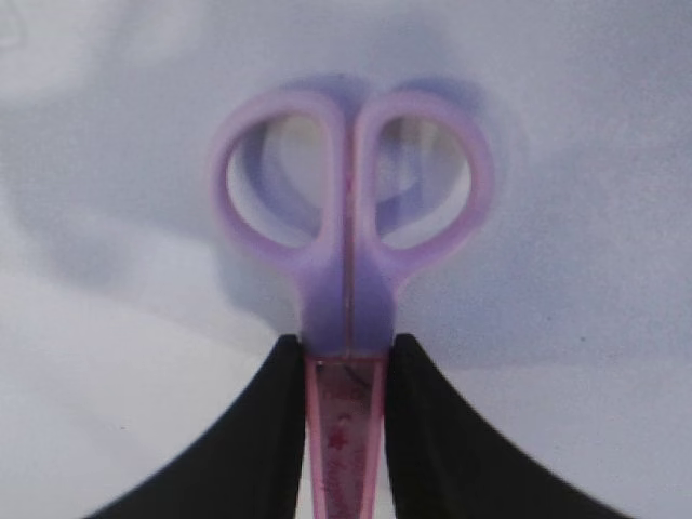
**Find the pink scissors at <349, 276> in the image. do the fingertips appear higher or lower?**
Lower

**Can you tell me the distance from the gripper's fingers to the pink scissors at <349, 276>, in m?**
Approx. 0.020 metres

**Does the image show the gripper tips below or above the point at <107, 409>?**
Above

